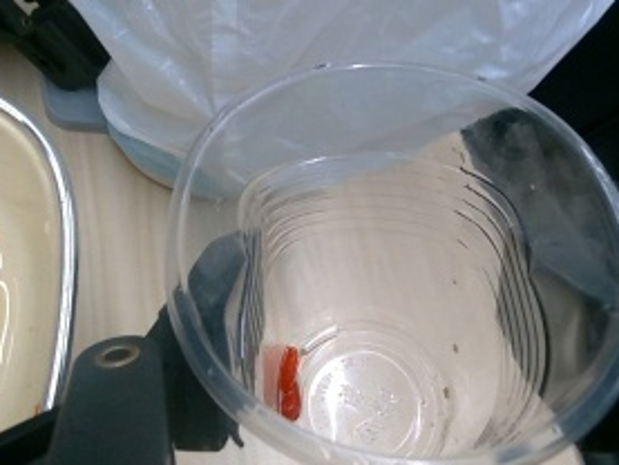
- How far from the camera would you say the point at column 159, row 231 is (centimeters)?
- Around 30 centimeters
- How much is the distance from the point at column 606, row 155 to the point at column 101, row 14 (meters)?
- Around 1.82 meters
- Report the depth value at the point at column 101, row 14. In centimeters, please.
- Around 22 centimeters
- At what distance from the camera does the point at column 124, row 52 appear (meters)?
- Around 0.22 meters
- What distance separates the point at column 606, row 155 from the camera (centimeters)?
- Around 163 centimeters
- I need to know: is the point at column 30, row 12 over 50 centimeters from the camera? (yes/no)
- No
